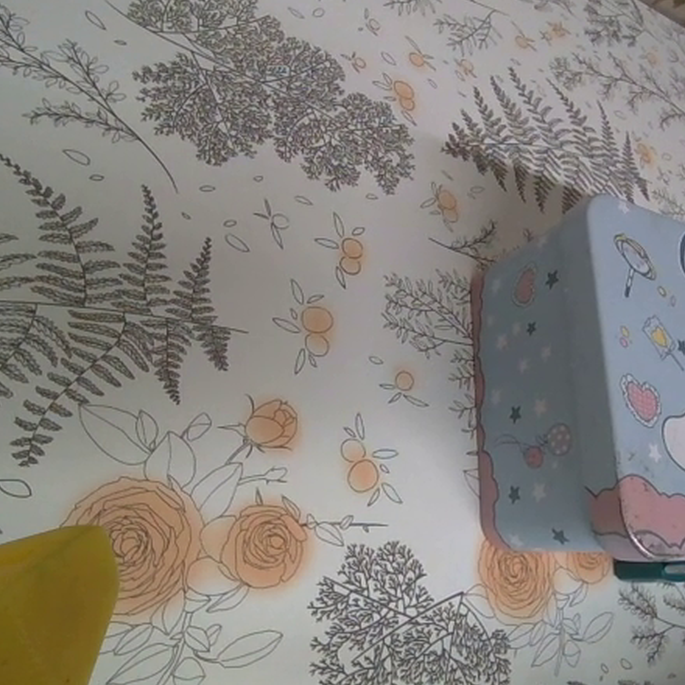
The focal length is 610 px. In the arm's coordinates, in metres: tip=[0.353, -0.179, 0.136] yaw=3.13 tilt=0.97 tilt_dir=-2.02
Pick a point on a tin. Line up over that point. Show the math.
Tin: at (679, 389)
Spot straight below the gripper: (213, 567)
Gap right in the image ≈ 0.135 m
Gap up in the image ≈ 0.057 m
Image right, in the arm's axes = (cos(yaw), sin(yaw)) = (cos(3.13), sin(3.13)) = (-1.000, 0.012)
Image up, in the arm's axes = (-sin(yaw), cos(yaw)) = (-0.012, -1.000)
Move = gap right * image right + gap up * image up = 0.135 * (-1.000, 0.012) + 0.057 * (-0.012, -1.000) = (-0.136, -0.055) m
Target = tip + move = (0.353, -0.179) + (-0.136, -0.055) = (0.217, -0.234) m
Length of the move = sqrt((-0.136)^2 + (-0.055)^2) = 0.147 m
Lined up before the move (within 0.02 m)? 0.147 >= 0.02, so no
